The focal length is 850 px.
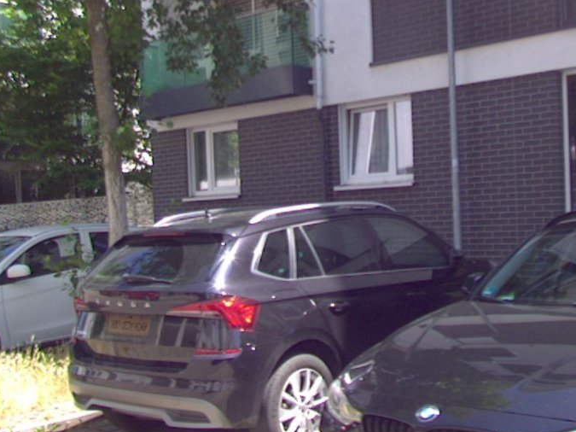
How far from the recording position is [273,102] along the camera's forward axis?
44.8 feet

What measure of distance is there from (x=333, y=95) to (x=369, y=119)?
666 mm

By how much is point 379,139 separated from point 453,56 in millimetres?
1981

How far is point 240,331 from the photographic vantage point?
4.73 meters

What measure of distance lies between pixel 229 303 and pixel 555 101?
23.2 ft

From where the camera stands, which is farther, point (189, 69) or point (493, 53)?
point (493, 53)

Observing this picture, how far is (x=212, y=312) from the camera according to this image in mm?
4837

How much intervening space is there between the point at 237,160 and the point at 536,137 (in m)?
5.45

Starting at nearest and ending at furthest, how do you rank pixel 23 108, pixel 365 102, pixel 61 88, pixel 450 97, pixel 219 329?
1. pixel 219 329
2. pixel 450 97
3. pixel 365 102
4. pixel 61 88
5. pixel 23 108

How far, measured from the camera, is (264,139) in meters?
14.1

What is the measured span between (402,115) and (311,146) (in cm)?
158

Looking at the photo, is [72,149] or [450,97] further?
[72,149]

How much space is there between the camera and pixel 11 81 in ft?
65.0

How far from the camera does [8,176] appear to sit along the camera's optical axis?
2386 cm

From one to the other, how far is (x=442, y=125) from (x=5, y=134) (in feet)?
37.8

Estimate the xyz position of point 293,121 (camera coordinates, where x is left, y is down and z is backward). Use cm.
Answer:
(-10, -145, -1361)

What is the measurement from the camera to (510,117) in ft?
36.1

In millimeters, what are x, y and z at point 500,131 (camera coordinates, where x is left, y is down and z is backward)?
(-2803, -1081, -11080)

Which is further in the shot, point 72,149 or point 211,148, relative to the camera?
point 72,149

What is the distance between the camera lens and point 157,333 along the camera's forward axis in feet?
16.5

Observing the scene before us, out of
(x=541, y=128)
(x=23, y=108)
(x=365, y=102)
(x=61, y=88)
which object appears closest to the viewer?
(x=541, y=128)

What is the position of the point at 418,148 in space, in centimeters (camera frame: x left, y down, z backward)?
(-185, -93, -1195)

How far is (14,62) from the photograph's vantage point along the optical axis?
18520 mm
